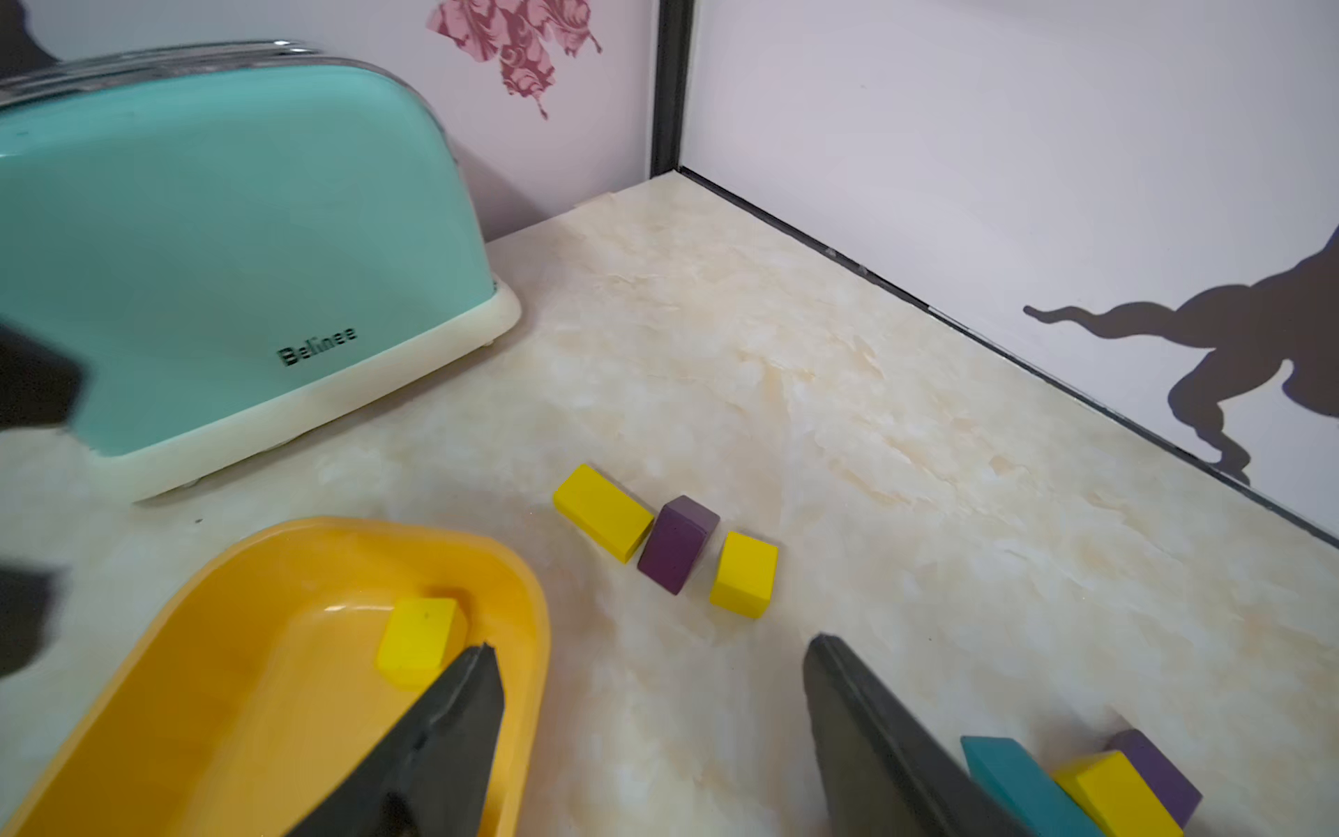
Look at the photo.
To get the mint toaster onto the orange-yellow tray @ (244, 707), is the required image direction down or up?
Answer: Down
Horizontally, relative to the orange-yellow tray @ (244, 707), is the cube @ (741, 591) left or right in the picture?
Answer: Right
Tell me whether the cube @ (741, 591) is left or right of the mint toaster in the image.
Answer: Right
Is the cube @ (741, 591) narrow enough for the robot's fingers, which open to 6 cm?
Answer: Yes
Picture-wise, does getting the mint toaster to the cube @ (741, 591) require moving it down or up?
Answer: Down
